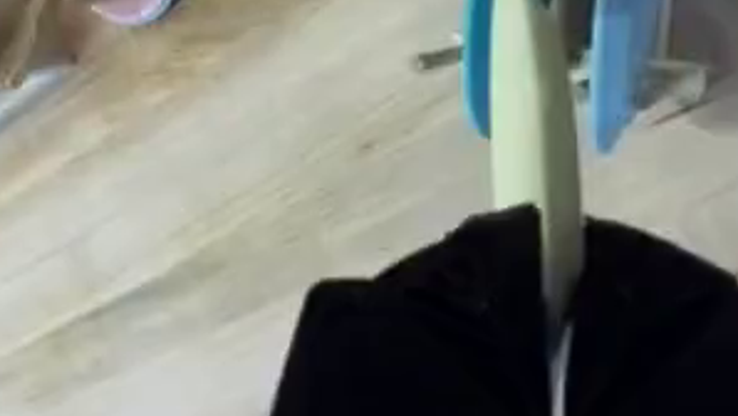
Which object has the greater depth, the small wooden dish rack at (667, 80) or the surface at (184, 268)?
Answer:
surface at (184, 268)
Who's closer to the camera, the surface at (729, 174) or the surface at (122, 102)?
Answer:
surface at (729, 174)
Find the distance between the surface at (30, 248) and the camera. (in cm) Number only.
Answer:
67.5
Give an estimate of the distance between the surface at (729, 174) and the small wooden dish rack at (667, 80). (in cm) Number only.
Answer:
5.3
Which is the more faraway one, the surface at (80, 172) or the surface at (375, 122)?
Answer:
surface at (80, 172)
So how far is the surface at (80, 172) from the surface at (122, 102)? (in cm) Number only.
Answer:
6.5
